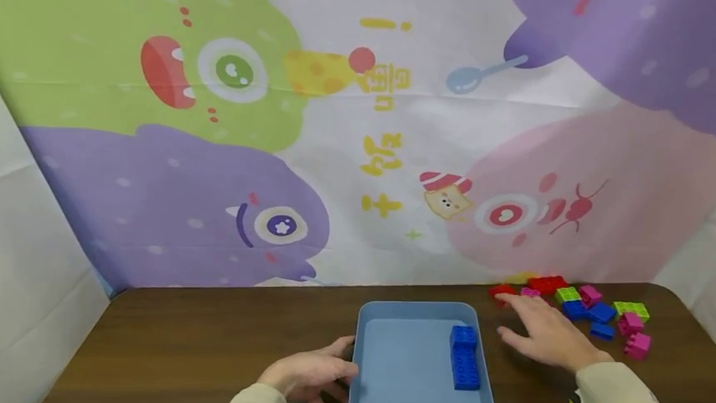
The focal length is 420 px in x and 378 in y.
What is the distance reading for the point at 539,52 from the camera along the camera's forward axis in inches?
18.28

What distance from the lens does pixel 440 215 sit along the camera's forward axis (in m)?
0.610

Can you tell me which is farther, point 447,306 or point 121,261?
point 121,261

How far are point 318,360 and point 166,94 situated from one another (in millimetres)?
395

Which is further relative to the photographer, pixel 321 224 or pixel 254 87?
pixel 321 224

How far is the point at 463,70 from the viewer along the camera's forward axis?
48.9 centimetres

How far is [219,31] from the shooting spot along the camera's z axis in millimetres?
486

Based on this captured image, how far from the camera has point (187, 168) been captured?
60.3cm

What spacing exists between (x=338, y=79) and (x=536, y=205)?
331 mm

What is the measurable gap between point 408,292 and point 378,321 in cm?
11.5

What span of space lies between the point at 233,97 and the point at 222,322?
391mm

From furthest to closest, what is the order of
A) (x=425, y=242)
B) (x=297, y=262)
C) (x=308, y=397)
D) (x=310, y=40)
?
(x=297, y=262)
(x=425, y=242)
(x=308, y=397)
(x=310, y=40)

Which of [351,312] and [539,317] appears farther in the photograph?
[351,312]

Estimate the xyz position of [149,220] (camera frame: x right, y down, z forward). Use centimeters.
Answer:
(-31.6, 3.4, 66.7)

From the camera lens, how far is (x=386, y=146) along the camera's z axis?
1.812 feet

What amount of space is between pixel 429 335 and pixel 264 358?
253mm

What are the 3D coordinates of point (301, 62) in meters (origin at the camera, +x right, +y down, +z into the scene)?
(-0.061, -0.168, 0.488)

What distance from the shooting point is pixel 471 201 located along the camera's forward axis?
586 mm

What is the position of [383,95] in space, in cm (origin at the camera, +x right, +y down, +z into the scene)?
(3.1, -13.9, 51.4)

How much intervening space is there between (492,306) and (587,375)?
0.948 ft

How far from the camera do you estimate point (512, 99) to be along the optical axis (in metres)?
0.499

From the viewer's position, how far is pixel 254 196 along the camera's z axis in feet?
2.070

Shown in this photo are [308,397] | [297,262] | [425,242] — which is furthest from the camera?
[297,262]
